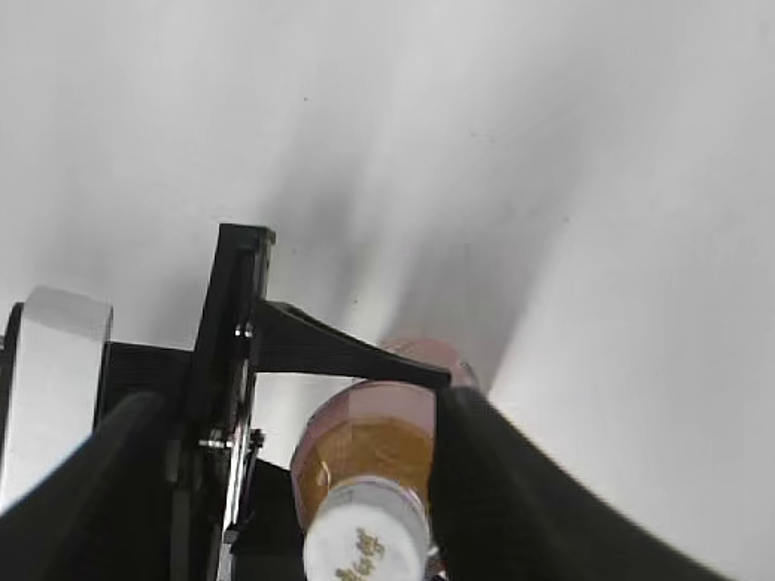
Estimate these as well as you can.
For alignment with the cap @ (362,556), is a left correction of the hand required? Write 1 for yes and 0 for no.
0
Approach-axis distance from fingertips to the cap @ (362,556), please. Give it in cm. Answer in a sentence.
The along-axis distance from the fingertips to the cap @ (362,556) works out to 3 cm.
